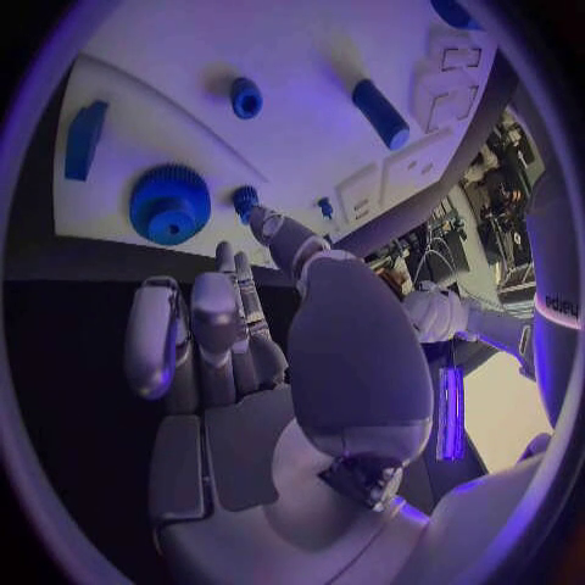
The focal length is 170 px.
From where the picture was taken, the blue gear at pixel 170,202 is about 0.082m away.
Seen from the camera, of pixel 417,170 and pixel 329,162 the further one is pixel 417,170.
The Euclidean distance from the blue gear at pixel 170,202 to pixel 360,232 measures 0.369m.
